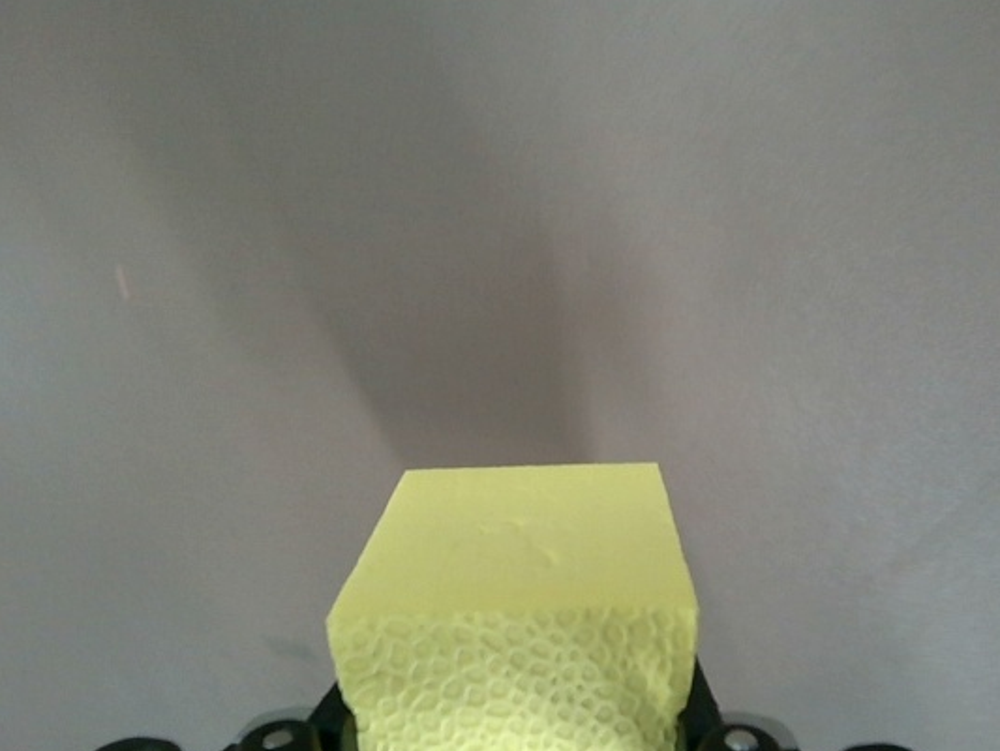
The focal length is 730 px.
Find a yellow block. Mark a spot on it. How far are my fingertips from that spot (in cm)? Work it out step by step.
Where the fingertips would meet: at (528, 697), depth ≈ 16.4 cm
Yellow block: at (513, 622), depth ≈ 11.3 cm
Forward = object depth - fingertip depth = 11.3 - 16.4 = -5.1 cm
Right of the fingertips ≈ 0.1 cm
Down from the fingertips ≈ -3.1 cm
Total distance = √(forward² + right² + down²) = √((-5.1)² + 0.1² + (-3.1)²) = 6.0 cm
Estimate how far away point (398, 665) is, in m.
0.116
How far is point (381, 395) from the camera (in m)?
0.254
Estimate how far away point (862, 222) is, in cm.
21.6
